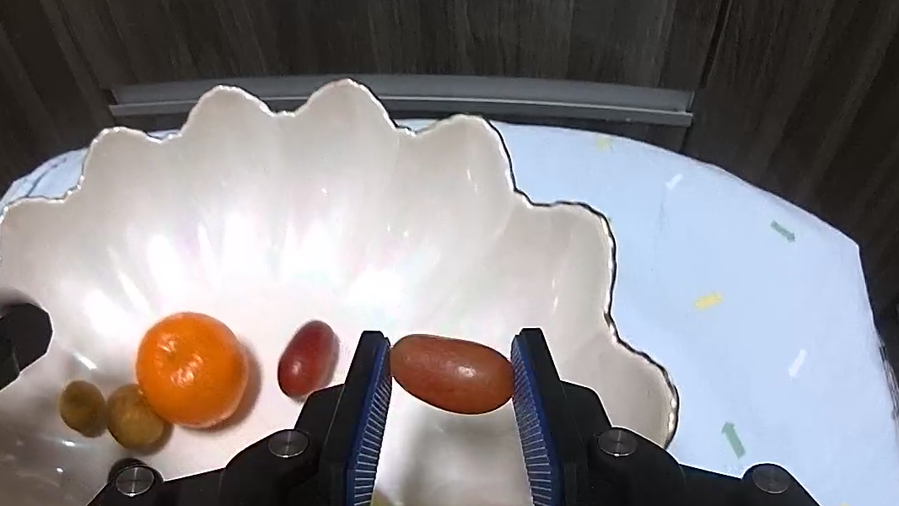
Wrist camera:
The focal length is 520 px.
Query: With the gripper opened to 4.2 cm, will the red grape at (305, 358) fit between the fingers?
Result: yes
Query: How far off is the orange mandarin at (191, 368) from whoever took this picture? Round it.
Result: It's 17 cm away.
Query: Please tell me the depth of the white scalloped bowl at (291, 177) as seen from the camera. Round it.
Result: Roughly 22 cm.
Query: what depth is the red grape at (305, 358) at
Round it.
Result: Close to 19 cm.
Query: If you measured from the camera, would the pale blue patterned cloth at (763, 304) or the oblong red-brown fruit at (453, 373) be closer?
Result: The closer one is the oblong red-brown fruit.
